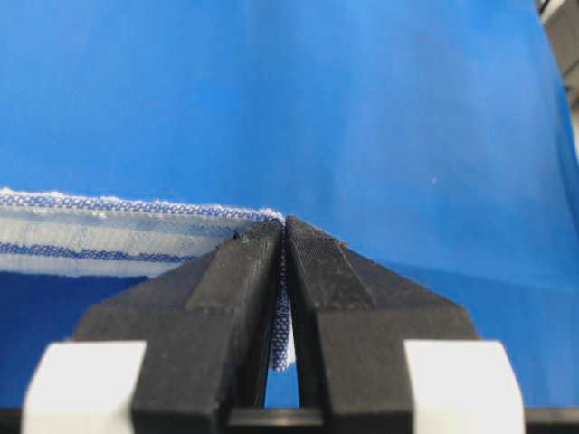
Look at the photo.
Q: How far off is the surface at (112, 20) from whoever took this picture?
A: Close to 32.3 centimetres.
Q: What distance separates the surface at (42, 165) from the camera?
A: I'd say 26.6 centimetres.
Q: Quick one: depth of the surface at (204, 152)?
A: The surface at (204, 152) sits about 29.7 centimetres away.
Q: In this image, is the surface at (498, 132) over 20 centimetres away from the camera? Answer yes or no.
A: yes
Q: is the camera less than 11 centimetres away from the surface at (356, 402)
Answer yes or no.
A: yes
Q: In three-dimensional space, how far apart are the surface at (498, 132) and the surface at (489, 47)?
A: Looks like 8.0 centimetres.
